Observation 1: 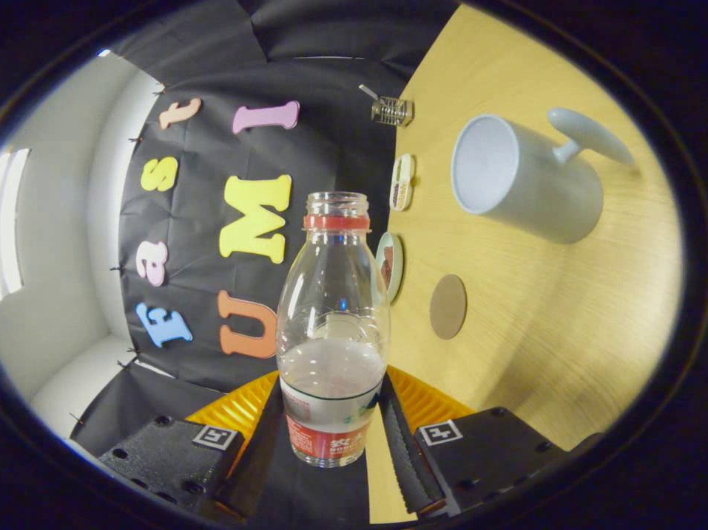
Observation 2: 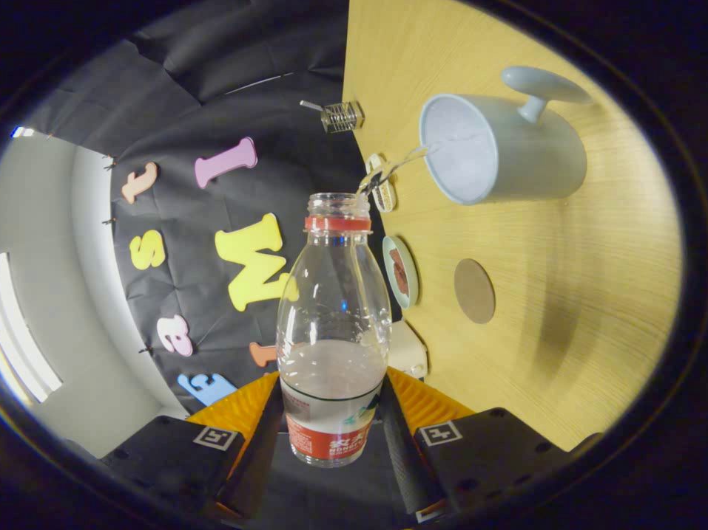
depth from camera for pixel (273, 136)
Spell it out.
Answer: seven hundred eighty-nine millimetres
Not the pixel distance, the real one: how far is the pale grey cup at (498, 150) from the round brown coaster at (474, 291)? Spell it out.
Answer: two hundred ninety-seven millimetres
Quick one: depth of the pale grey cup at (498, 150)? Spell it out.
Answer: ninety-seven millimetres
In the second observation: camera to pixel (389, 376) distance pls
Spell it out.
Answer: one hundred twenty-one millimetres
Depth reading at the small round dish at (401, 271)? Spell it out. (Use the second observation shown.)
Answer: six hundred five millimetres
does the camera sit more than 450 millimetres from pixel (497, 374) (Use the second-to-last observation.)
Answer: no
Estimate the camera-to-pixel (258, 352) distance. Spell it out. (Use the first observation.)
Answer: nine hundred twenty millimetres
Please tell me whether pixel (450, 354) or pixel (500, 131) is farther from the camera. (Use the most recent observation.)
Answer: pixel (450, 354)
